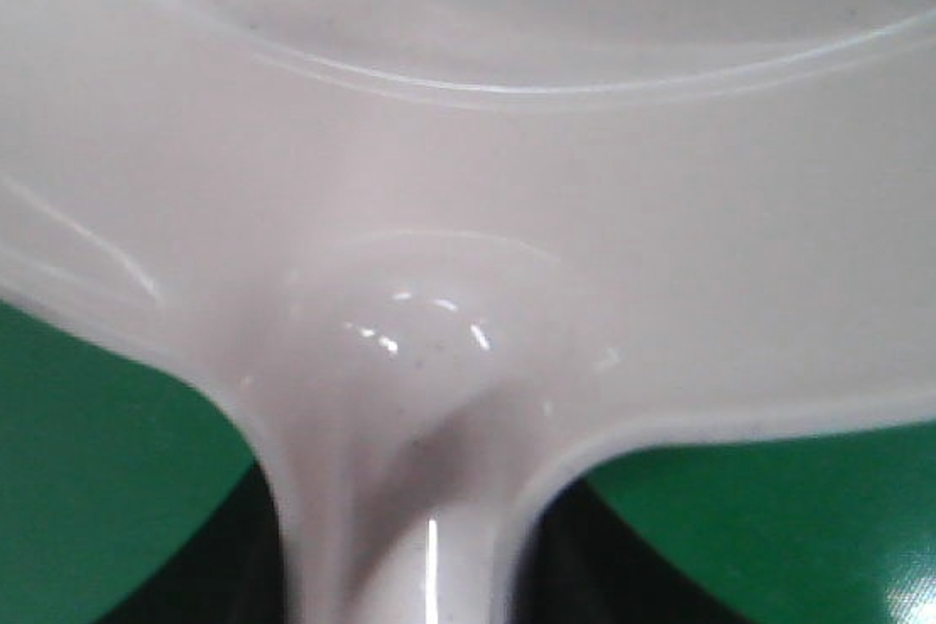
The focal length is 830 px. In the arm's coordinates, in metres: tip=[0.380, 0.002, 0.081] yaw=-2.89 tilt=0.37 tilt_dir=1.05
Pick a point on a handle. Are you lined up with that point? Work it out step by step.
Handle: at (394, 594)
Going straight down, the gripper lands at: (405, 492)
Offset right in the image ~ 0.003 m
Offset up in the image ~ 0.001 m
Image right, in the arm's axes = (cos(yaw), sin(yaw)) = (cos(-2.89), sin(-2.89)) = (-0.969, -0.249)
Image up, in the arm's axes = (-sin(yaw), cos(yaw)) = (0.249, -0.969)
Move = offset right * image right + offset up * image up = 0.003 * (-0.969, -0.249) + 0.001 * (0.249, -0.969) = (-0.003, -0.002) m
Target = tip + move = (0.380, 0.002) + (-0.003, -0.002) = (0.377, 0.000) m
Length of the move = sqrt((-0.003)**2 + (-0.002)**2) = 0.004 m
Lined up (within 0.02 m)? 0.004 < 0.02, so yes
